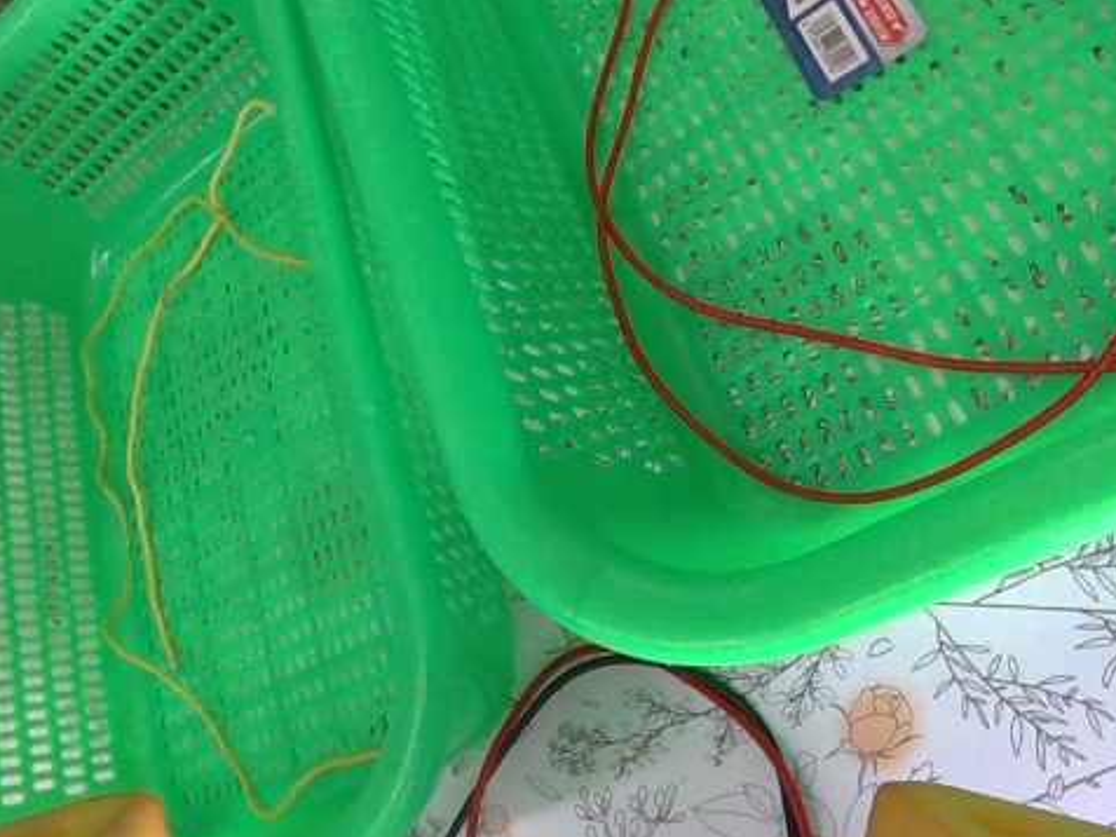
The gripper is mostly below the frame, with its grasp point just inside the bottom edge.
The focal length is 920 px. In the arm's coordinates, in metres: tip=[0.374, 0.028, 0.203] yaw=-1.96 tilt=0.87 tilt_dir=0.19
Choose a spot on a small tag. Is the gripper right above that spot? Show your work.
Small tag: at (842, 15)
Going straight down, the gripper lands at: (895, 757)
Error right in the picture ≈ 0.015 m, after correcting for the viewing angle (in raw pixels, the point is left of the landing spot)
Error up in the picture ≈ 0.220 m
Picture right, in the arm's axes = (cos(yaw), sin(yaw)) = (cos(-1.96), sin(-1.96)) = (-0.379, -0.925)
Picture up, in the arm's axes = (-sin(yaw), cos(yaw)) = (0.925, -0.379)
Move = error right × picture right + error up × picture up = 0.015 × (-0.379, -0.925) + 0.220 × (0.925, -0.379) = (0.198, -0.097) m
New position = tip + move = (0.374, 0.028) + (0.198, -0.097) = (0.572, -0.069) m
Length of the move = √(0.198² + (-0.097)²) = 0.220 m
Lined up (within 0.02 m)? 0.220 ≥ 0.02, so no
